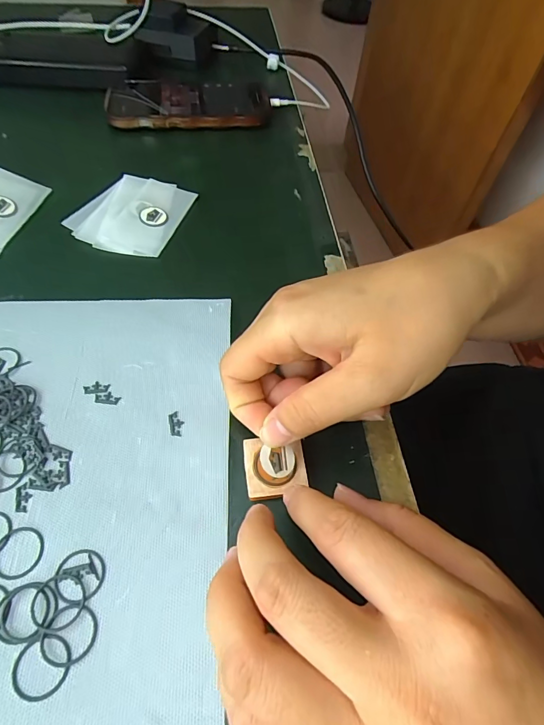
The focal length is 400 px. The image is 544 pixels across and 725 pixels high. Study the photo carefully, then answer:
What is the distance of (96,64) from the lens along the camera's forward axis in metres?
0.393

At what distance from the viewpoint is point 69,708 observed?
0.147 m

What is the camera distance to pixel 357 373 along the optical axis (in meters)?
0.157

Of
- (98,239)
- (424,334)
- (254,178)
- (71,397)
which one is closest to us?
(424,334)

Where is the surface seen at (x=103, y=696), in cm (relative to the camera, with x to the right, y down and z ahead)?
(-6.3, 12.5, 15.0)

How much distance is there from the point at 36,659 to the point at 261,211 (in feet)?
0.975

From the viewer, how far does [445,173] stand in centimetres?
115.0

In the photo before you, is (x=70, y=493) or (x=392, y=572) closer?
(x=392, y=572)

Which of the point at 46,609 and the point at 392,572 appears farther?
the point at 46,609

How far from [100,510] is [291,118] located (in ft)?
1.285

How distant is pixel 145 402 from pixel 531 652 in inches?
7.31

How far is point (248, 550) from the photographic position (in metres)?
0.136

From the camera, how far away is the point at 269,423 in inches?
7.38

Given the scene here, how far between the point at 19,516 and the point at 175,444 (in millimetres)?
75

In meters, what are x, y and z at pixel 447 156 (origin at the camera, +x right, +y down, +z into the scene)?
(0.483, -0.566, 1.101)

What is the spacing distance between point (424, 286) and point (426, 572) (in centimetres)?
10.3

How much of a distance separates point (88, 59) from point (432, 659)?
0.527 m

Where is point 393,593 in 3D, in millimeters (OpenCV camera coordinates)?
(35, 66, 115)

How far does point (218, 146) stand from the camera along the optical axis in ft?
1.220

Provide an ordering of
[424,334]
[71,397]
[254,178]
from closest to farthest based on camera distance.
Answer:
[424,334], [71,397], [254,178]

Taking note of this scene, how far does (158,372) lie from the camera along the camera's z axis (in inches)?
8.91

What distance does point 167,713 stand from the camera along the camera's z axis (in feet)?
0.491

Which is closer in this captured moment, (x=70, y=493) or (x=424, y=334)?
(x=424, y=334)
